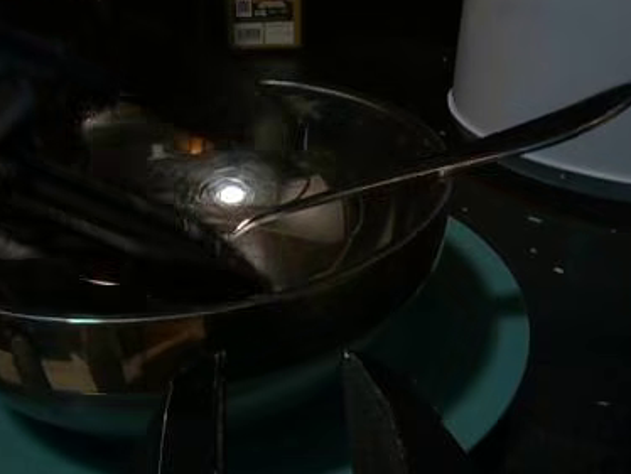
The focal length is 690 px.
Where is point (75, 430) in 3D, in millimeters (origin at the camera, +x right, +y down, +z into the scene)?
(-60, 49, 163)

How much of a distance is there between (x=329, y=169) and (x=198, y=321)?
0.12 metres

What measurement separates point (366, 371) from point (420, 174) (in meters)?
0.10

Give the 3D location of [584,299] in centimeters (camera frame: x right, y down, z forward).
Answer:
(10.0, 2.4, 27.0)

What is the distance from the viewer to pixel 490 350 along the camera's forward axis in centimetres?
21.2

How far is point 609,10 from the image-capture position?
1.030 ft

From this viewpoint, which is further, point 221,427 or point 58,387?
point 58,387

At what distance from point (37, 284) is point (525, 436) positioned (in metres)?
0.15

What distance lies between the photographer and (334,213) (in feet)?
0.76

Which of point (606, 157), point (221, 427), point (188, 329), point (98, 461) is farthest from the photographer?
point (606, 157)

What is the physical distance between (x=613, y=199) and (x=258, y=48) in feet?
1.12

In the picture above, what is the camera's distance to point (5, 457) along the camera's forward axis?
6.61 inches

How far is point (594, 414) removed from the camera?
213 mm

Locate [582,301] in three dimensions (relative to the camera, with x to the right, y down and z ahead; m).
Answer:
(0.099, 0.024, 0.269)

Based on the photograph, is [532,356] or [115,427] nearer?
[115,427]

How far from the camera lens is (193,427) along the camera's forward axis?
0.08 m

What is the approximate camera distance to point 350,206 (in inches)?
9.06

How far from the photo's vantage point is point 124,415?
0.502ft

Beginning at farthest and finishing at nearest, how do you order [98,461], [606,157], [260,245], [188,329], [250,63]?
[250,63] > [606,157] > [260,245] > [98,461] > [188,329]

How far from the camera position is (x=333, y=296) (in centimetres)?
15.0

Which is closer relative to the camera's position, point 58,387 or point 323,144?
point 58,387

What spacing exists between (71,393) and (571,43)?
0.908ft

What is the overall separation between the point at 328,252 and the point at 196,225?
45 mm
